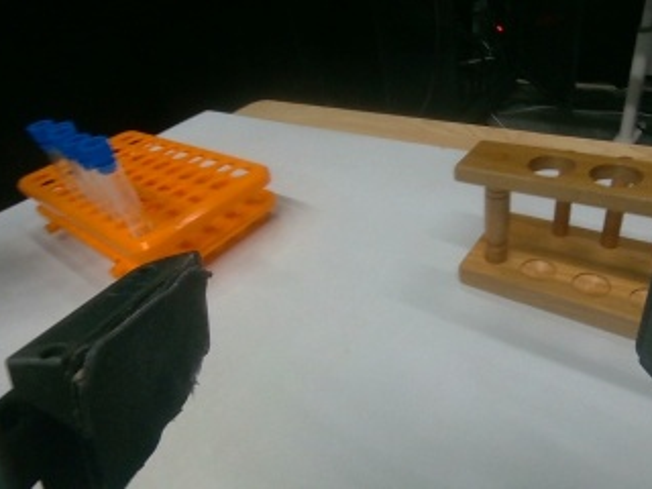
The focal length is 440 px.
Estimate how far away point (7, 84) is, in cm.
87.6
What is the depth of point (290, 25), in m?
1.565
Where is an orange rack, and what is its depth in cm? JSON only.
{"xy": [206, 200], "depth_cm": 33.0}
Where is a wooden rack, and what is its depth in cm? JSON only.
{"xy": [569, 269], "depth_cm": 25.9}
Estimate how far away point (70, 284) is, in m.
0.356
